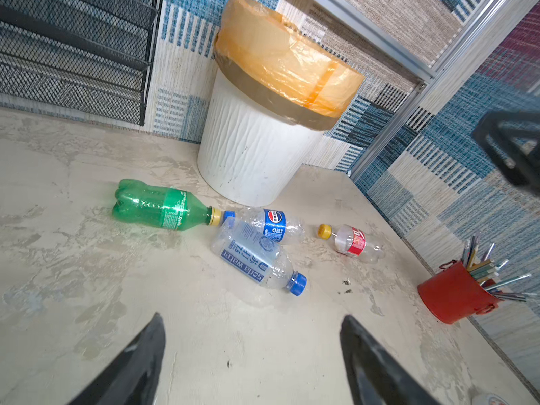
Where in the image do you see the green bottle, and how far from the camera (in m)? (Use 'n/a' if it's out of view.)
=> (x=159, y=206), 0.32 m
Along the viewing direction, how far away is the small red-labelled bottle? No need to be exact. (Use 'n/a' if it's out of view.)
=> 0.51 m
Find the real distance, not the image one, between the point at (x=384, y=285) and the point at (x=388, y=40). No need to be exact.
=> 0.56 m
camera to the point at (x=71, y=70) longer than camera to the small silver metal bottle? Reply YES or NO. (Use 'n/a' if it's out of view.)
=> n/a
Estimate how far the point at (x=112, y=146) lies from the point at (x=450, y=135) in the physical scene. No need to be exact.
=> 0.90 m
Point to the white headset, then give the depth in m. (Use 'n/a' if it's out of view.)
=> n/a
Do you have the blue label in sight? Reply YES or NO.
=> YES
